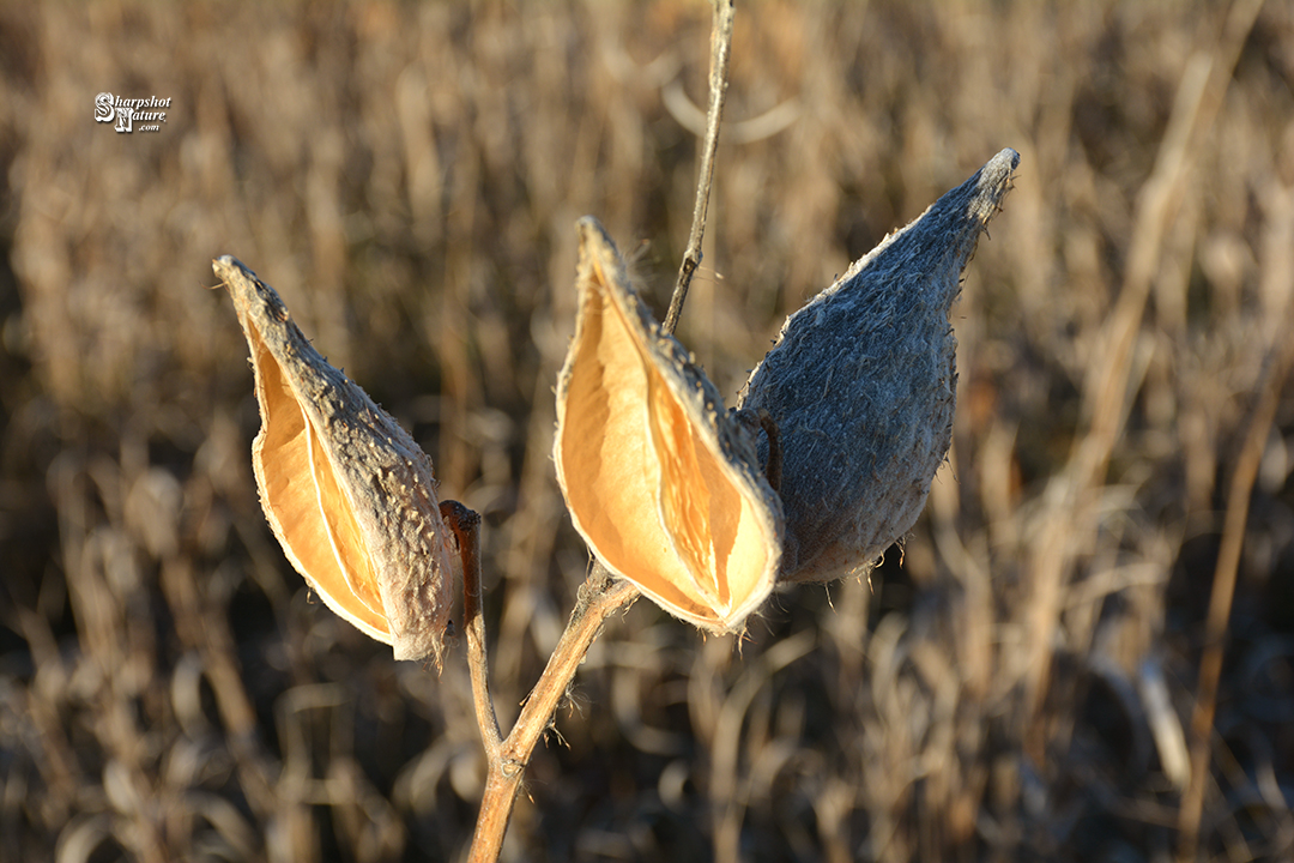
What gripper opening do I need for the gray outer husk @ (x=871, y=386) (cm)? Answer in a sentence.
The width across the gray outer husk @ (x=871, y=386) works out to 3.8 cm.

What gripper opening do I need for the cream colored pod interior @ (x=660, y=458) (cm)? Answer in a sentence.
The width across the cream colored pod interior @ (x=660, y=458) works out to 3.4 cm.

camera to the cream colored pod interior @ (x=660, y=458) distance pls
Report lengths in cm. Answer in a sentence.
The cream colored pod interior @ (x=660, y=458) appears at a camera distance of 22.8 cm.

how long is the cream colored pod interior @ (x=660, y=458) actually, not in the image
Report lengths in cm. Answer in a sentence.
The longest visible dimension of the cream colored pod interior @ (x=660, y=458) is 7.7 cm.

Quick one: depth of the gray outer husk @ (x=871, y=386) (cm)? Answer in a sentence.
The camera is separated from the gray outer husk @ (x=871, y=386) by 25.0 cm.

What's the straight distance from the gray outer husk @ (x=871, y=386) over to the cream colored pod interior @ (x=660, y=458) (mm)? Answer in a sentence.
Going straight from the gray outer husk @ (x=871, y=386) to the cream colored pod interior @ (x=660, y=458) covers 50 mm.

